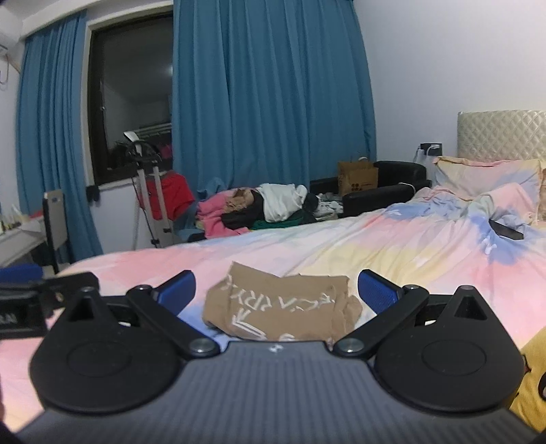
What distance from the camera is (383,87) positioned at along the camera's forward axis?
1.830m

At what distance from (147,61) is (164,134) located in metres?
0.690

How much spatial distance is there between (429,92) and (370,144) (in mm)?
698

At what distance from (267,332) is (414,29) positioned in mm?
2157

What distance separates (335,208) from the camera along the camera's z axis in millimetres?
1551

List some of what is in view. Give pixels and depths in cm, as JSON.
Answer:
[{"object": "pillows", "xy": [484, 177], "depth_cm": 102.8}]

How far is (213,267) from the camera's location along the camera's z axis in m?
0.604

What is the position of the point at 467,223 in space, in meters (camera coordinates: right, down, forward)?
(0.552, 0.022, 0.598)

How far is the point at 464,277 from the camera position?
0.438 metres

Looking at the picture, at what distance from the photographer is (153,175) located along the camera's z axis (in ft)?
4.269

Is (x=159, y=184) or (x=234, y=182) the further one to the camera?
(x=234, y=182)

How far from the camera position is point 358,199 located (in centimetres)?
127.1

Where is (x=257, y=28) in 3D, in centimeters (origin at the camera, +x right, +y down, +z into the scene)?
(-17.5, -152.6, 166.0)

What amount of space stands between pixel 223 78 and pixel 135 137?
0.856 m

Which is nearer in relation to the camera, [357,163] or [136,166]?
[136,166]

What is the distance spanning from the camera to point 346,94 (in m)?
1.902

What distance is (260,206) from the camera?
1379 millimetres
